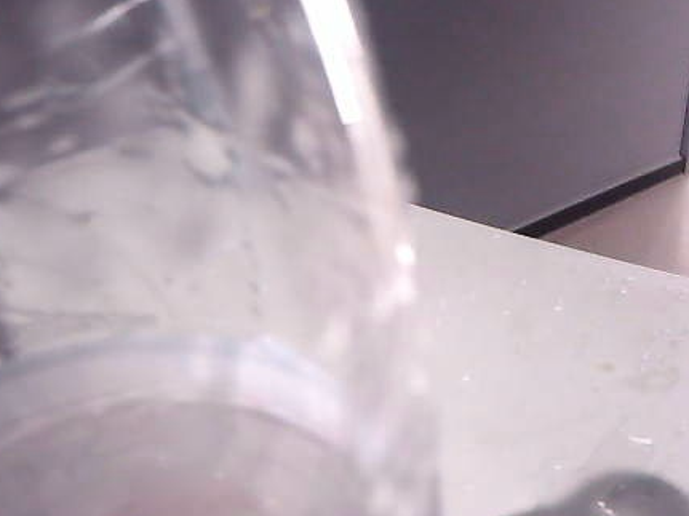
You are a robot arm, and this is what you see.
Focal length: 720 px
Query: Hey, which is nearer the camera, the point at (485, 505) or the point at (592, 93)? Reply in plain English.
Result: The point at (485, 505) is nearer the lens.
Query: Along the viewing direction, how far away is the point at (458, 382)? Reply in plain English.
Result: Its depth is about 29.0 centimetres.
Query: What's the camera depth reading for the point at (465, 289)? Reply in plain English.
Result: About 35.3 centimetres from the camera.
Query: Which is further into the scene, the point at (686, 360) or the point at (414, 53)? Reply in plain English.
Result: The point at (414, 53), it's more distant.
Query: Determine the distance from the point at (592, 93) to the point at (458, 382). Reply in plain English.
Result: They're about 189.2 centimetres apart.
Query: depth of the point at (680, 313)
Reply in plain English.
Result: 32.3 centimetres from the camera.
